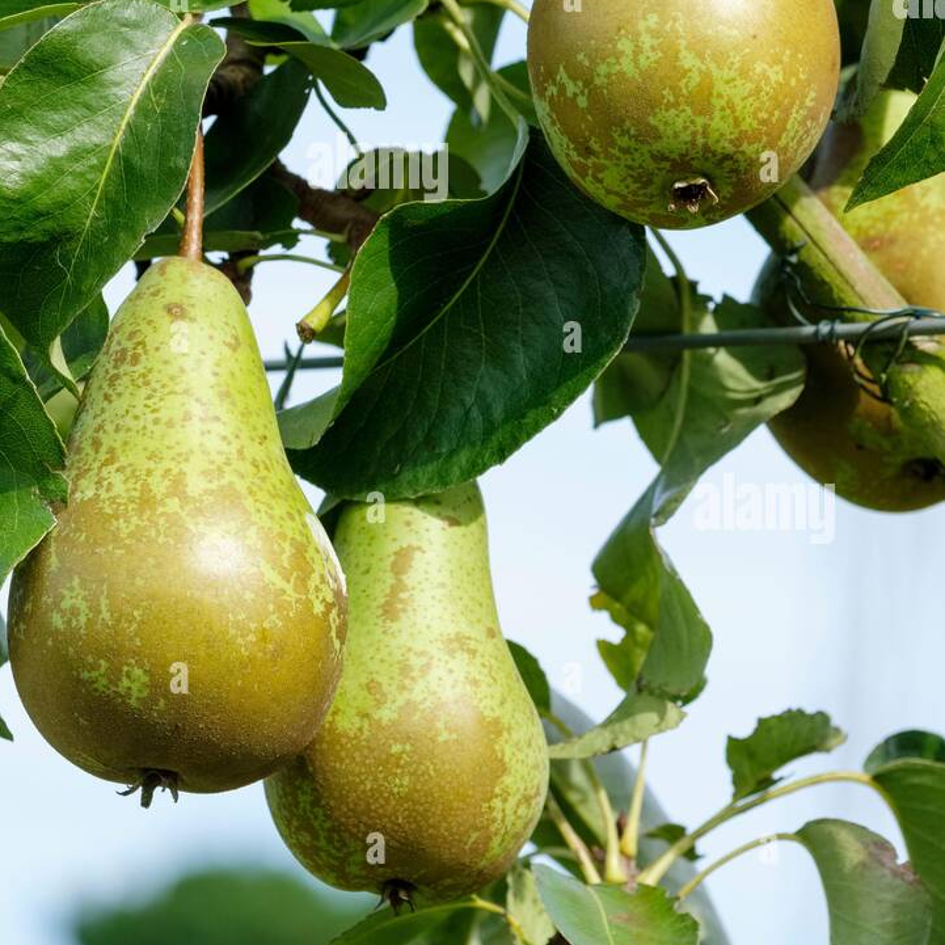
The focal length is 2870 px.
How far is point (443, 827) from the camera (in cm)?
58.5
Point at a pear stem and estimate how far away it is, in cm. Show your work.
Location: (194, 206)
Edges: (192, 258), (198, 130)
Span in pixels = √((198 - 192)² + (258 - 130)²) = 128 px
True span ≈ 2.6 cm
Depth = focal length · true span / span in pixels = 2870 · 2.6 / 128 = 58.3 cm
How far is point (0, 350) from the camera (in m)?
0.528
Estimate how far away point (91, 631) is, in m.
0.515
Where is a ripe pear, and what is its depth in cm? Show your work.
Location: (180, 564)
Edges: (174, 788), (180, 257)
Span in pixels = √((180 - 174)² + (788 - 257)²) = 531 px
True span ≈ 9.8 cm
Depth = focal length · true span / span in pixels = 2870 · 9.8 / 531 = 53.0 cm
